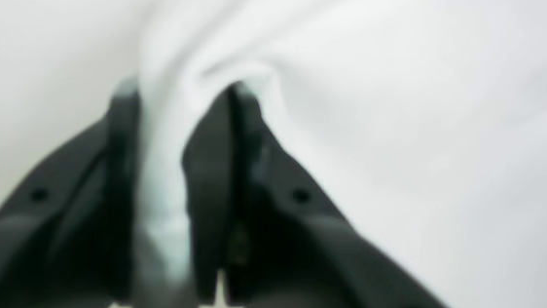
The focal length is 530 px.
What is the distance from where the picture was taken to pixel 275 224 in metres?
0.085

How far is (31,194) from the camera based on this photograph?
0.263 feet

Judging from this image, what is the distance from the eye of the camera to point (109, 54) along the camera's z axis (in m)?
0.279

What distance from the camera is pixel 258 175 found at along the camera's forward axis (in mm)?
92

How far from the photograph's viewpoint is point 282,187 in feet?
0.294

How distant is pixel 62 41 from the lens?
0.938ft

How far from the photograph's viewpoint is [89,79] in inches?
10.92

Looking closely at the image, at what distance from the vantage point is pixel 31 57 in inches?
11.25
